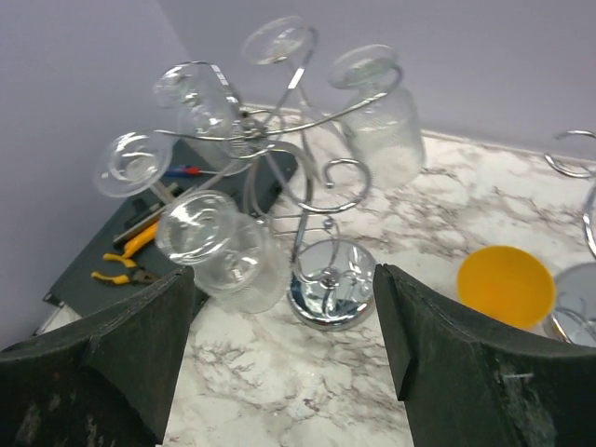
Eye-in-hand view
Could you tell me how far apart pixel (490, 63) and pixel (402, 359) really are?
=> 55.2 cm.
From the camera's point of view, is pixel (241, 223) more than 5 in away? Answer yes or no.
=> Yes.
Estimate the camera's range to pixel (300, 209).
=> 66.3 cm.
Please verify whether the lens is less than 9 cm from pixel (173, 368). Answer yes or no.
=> No.
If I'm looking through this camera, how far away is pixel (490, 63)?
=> 52.4 cm.
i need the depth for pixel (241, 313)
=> 58.6 cm.
